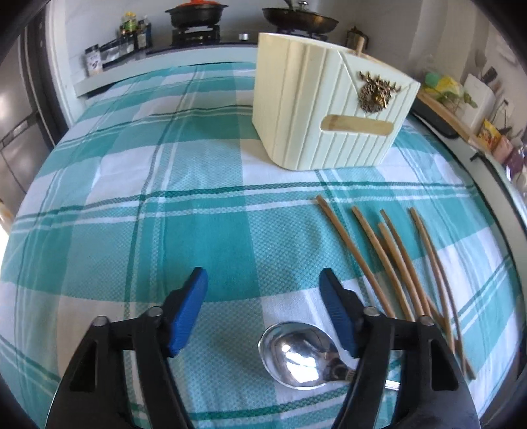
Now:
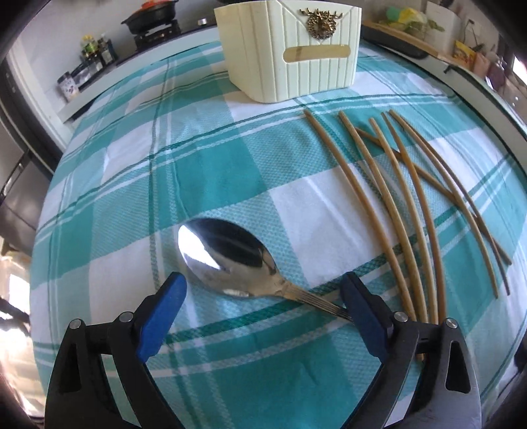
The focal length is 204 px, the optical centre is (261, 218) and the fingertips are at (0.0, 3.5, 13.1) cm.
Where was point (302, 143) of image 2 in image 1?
[312, 242]
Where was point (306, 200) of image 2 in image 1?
[298, 318]
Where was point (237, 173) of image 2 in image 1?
[231, 262]
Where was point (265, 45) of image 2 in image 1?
[306, 104]
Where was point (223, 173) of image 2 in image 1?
[216, 257]
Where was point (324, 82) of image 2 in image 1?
[354, 158]
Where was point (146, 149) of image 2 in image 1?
[139, 183]
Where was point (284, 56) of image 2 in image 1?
[322, 123]
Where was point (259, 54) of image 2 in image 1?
[295, 113]
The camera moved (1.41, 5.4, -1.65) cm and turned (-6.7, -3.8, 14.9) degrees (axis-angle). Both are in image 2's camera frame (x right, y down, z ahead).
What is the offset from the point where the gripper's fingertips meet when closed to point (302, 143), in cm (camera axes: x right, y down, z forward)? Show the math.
Same point in image 1: (312, 242)
Lens distortion: too large to triangulate
Depth by eye ≈ 16.6 cm
Right of the camera ≈ 3.5 cm
Down from the camera ≈ -6.5 cm
From the fingertips = (right, down, depth) - fingertips = (3.5, -6.5, 16.6) - (0.0, 3.5, 13.1) = (3.5, -10.0, 3.5) cm
Would the fingertips close on that exact spot? no
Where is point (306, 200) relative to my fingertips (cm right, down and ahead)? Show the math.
Same point in image 1: (298, 318)
Lens distortion: too large to triangulate
Depth by eye ≈ 14.0 cm
Right of the camera = (x - centre x) * depth / focal length = (306 - 261) * 14.0 / 204 = 3.1 cm
Down from the camera = (y - centre y) * depth / focal length = (200 - 218) * 14.0 / 204 = -1.2 cm
From the fingertips = (right, down, depth) - fingertips = (3.1, -1.2, 14.0) - (0.0, 3.5, 13.1) = (3.1, -4.7, 0.9) cm
Would the fingertips close on that exact spot? no
